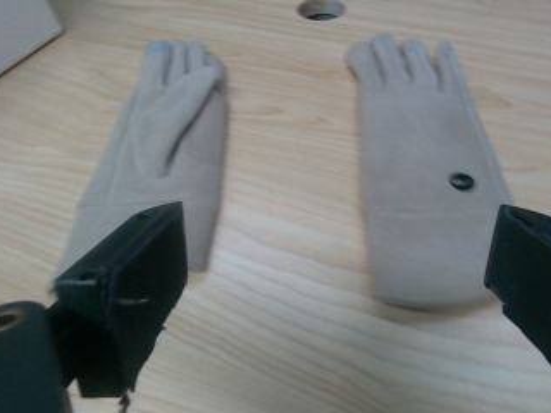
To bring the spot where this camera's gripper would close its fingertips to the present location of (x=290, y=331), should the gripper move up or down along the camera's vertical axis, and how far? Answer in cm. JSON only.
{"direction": "down", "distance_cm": 5.6}

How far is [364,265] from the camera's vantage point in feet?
0.671

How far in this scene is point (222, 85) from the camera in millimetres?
299

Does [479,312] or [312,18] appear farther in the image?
[312,18]

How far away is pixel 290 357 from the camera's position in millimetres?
180

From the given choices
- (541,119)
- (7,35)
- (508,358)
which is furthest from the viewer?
(7,35)

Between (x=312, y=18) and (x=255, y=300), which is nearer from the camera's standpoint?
(x=255, y=300)

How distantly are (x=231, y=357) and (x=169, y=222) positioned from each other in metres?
0.118

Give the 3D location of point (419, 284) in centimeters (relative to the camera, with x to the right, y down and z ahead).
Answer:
(7.4, 4.1, 18.9)

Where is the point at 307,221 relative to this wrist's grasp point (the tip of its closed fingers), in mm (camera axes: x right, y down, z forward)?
(4, 2, 115)

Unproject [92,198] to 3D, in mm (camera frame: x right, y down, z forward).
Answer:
(-119, -5, 251)

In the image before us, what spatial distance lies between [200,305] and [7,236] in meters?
0.138

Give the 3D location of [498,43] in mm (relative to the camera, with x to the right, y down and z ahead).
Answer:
(199, -145, 320)

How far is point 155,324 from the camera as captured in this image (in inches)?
3.22

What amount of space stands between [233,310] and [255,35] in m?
0.275

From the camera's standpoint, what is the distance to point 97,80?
338mm

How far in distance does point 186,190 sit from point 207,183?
0.046ft

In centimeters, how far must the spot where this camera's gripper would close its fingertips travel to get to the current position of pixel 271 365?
9.8

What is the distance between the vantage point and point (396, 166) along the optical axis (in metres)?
0.229

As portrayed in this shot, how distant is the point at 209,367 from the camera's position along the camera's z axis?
0.182 m

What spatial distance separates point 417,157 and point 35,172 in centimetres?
26.3

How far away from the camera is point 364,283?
19.9cm

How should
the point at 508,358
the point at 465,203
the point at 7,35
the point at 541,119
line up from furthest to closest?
the point at 7,35, the point at 541,119, the point at 465,203, the point at 508,358

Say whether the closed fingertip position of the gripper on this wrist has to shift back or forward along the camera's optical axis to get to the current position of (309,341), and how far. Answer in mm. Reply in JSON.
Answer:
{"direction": "forward", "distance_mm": 72}

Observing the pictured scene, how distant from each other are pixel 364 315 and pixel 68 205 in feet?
0.659

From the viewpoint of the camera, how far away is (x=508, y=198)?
0.698 feet

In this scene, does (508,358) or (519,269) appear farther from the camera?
(508,358)
